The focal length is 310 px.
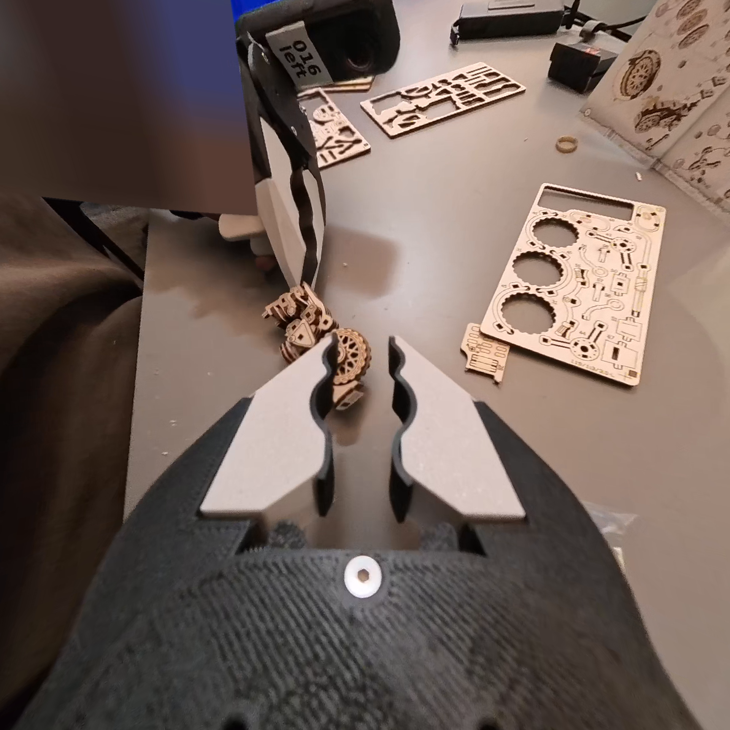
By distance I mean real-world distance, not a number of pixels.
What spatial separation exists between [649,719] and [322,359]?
101 mm

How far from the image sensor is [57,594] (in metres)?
0.15

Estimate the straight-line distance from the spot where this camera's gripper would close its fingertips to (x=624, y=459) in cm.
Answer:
14.8

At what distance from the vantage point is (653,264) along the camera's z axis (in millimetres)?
210

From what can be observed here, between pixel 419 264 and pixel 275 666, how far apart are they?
0.777ft

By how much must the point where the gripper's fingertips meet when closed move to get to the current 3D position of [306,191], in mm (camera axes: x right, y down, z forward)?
(-42, -109, 65)

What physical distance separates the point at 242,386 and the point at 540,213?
0.857 feet

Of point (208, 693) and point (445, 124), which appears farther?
point (445, 124)

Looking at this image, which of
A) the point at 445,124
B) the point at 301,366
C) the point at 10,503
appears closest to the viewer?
the point at 301,366

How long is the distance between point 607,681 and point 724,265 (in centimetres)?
29.0

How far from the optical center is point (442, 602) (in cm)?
4.7

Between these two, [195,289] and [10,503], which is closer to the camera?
[10,503]

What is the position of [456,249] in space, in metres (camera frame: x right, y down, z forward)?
(0.072, -0.091, 0.241)

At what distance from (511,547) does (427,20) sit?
0.71 meters

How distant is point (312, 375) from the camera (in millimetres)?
104

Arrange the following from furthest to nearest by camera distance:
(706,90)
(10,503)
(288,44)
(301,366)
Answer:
(706,90), (288,44), (10,503), (301,366)

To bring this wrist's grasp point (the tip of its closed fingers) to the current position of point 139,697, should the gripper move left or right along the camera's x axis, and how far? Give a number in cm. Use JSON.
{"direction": "left", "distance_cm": 2.8}

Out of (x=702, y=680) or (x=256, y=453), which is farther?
(x=702, y=680)

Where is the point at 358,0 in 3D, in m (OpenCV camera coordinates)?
(-0.004, -0.205, 0.172)

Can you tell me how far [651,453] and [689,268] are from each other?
0.466 ft

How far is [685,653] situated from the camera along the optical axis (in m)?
0.12

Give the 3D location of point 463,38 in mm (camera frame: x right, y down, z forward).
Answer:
(136, -453, 424)

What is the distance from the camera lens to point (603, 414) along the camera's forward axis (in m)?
0.17

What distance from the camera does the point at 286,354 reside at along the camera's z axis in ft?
0.62

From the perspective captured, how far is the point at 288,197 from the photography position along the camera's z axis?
191mm

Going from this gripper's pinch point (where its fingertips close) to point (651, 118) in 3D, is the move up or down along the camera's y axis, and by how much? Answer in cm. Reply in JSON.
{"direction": "up", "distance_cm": 18.5}

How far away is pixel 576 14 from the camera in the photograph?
418mm
